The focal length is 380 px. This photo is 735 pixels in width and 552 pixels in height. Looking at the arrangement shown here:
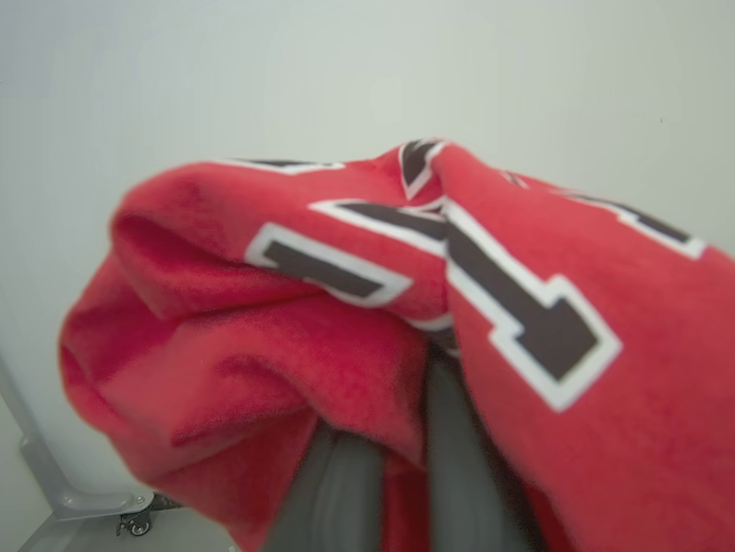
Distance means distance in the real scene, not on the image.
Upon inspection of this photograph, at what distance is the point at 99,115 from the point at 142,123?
64mm

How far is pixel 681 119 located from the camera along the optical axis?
497 mm

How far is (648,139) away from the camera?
51.0cm

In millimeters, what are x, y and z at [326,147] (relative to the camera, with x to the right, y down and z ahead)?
(-57, -186, 549)

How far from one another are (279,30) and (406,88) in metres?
0.184

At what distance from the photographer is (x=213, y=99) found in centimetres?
53.7

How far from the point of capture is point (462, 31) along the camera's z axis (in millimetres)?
483

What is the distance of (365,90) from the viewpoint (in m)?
0.518

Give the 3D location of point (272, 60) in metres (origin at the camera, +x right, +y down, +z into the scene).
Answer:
(-0.128, -0.292, 0.514)

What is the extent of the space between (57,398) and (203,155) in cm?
55.4

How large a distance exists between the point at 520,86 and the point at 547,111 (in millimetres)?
53

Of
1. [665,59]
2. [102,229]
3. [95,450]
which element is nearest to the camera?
[665,59]

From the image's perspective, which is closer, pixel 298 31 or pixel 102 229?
pixel 298 31

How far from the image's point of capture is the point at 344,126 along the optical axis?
1.759 ft

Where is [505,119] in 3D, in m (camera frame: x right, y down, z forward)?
(0.195, -0.219, 0.516)

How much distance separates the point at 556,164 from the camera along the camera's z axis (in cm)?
53.0

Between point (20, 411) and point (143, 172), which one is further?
point (20, 411)

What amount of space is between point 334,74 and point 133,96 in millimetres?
289

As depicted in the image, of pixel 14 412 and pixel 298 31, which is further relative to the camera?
pixel 14 412

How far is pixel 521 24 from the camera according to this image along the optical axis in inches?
18.66

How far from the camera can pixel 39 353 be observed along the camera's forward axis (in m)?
0.696

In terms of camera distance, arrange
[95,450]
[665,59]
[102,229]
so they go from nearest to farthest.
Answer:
[665,59]
[102,229]
[95,450]

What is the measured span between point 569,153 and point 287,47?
16.48 inches
